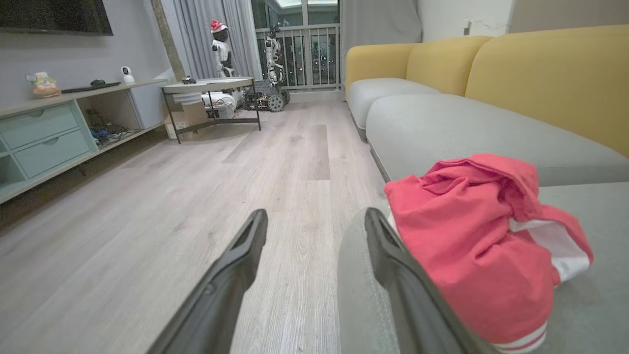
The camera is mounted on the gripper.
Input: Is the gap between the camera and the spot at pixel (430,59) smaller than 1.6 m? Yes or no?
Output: No
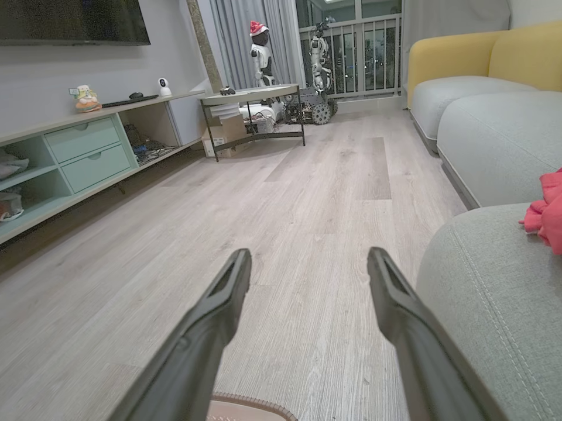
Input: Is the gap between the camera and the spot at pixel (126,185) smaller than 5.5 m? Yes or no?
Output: Yes
